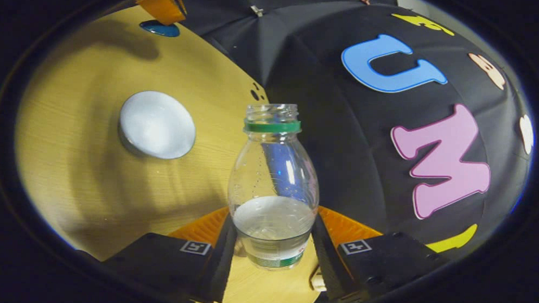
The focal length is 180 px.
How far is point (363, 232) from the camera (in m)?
0.090
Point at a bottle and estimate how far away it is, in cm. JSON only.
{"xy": [274, 184], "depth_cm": 9.8}
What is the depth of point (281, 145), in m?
0.099
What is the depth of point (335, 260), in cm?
7.1
